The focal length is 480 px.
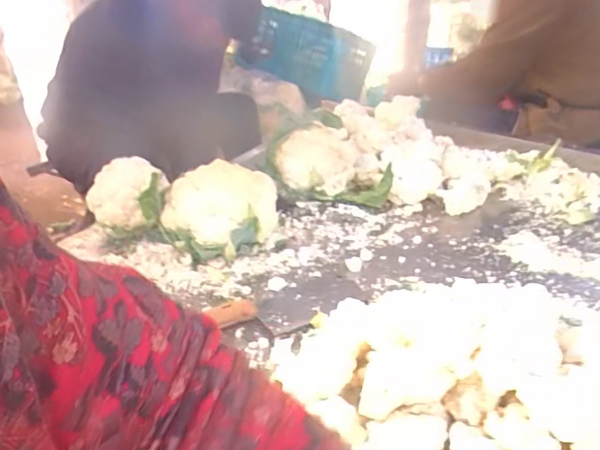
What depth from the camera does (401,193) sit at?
3.394 ft

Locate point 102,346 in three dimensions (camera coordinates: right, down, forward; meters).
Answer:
(-0.106, 0.065, 0.258)

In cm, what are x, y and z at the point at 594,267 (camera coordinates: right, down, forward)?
(53.4, 7.8, 87.1)

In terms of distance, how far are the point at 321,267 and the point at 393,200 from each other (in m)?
0.285

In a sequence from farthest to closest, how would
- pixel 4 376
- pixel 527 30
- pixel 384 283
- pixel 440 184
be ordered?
1. pixel 527 30
2. pixel 440 184
3. pixel 384 283
4. pixel 4 376

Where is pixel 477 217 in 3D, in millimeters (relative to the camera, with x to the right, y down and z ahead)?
(385, -17, 1045)

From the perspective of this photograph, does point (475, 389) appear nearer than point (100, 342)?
No

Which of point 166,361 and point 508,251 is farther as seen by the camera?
point 508,251

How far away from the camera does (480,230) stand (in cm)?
97.8

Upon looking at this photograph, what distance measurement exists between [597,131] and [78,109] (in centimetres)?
138.2

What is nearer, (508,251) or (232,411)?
(232,411)

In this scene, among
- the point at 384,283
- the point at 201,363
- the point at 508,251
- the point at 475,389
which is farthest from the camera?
the point at 508,251

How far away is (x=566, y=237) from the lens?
0.974 metres

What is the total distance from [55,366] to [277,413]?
0.144m

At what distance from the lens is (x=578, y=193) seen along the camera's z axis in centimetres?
110.9

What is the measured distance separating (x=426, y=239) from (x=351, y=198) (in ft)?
0.638

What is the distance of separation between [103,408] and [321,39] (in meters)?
1.565

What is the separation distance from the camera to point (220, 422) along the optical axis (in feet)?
1.002

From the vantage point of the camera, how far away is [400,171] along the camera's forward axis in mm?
1040

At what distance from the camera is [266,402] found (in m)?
0.315

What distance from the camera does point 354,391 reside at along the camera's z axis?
0.601 metres

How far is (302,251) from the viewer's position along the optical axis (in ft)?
2.855

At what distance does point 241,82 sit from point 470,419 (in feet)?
5.484
